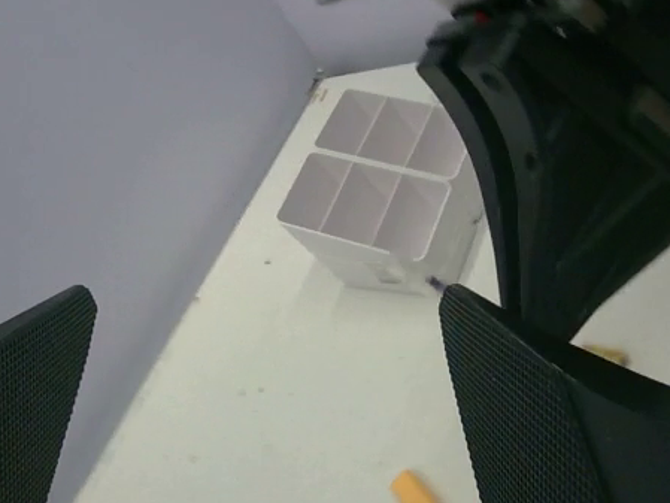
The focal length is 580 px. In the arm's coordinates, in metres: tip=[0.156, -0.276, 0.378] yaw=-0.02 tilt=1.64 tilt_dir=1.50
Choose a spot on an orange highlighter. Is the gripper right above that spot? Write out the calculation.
Orange highlighter: pixel (409, 490)
Where the gripper would land: below the image
Offset right in the image ≈ -0.125 m
Offset up in the image ≈ 0.106 m
Image right, in the arm's axes = (cos(yaw), sin(yaw)) = (cos(-0.02), sin(-0.02)) = (1.000, -0.020)
Image up, in the arm's axes = (-sin(yaw), cos(yaw)) = (0.020, 1.000)
Move = offset right · image right + offset up · image up = -0.125 · (1.000, -0.020) + 0.106 · (0.020, 1.000) = (-0.123, 0.108) m
Goal = tip + move = (0.156, -0.276) + (-0.123, 0.108) = (0.033, -0.168) m
Length of the move = √((-0.123)² + 0.108²) = 0.164 m
Lined up (within 0.02 m)? 0.164 ≥ 0.02, so no
